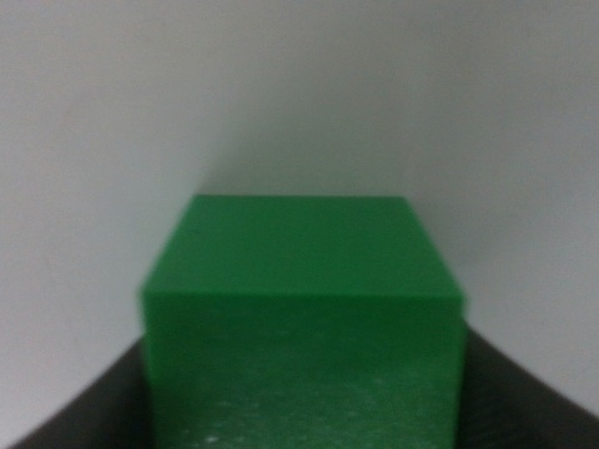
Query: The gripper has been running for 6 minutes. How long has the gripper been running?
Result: 6 minutes
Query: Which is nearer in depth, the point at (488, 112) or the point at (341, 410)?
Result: the point at (341, 410)
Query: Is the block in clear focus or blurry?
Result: The block looks blurry.
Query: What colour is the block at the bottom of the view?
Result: Green
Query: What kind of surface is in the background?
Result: It is a plain, pale grey surface.
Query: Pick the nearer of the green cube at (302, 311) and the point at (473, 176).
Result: the green cube at (302, 311)
